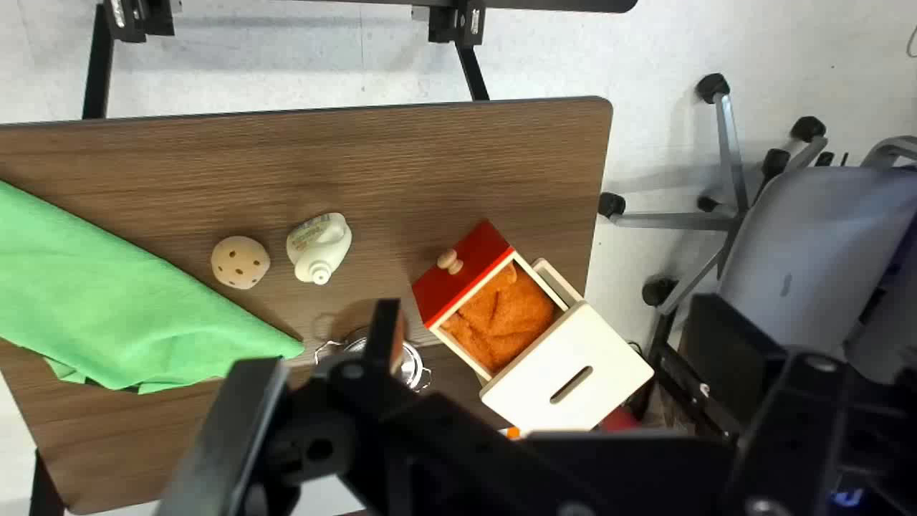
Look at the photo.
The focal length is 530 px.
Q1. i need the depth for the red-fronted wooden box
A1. about 52.1 centimetres

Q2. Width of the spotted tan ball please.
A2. about 5.4 centimetres

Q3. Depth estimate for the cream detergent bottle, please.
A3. about 47.7 centimetres

